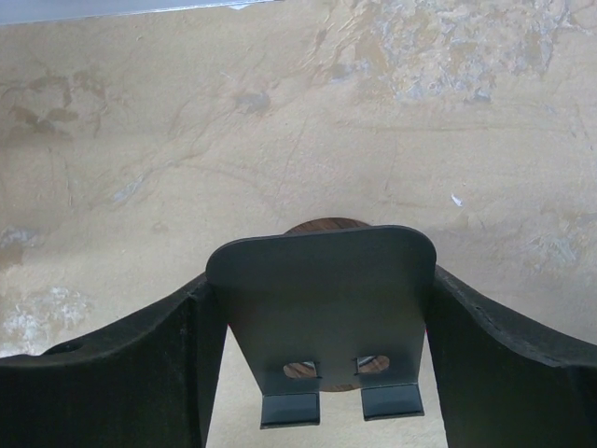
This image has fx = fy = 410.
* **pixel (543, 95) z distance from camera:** 23.6 cm
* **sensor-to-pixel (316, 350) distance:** 14.6 cm
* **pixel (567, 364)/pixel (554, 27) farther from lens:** Pixel (554, 27)
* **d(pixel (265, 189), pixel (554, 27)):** 20.9 cm
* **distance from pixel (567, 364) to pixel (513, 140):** 21.0 cm
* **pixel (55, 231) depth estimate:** 24.7 cm
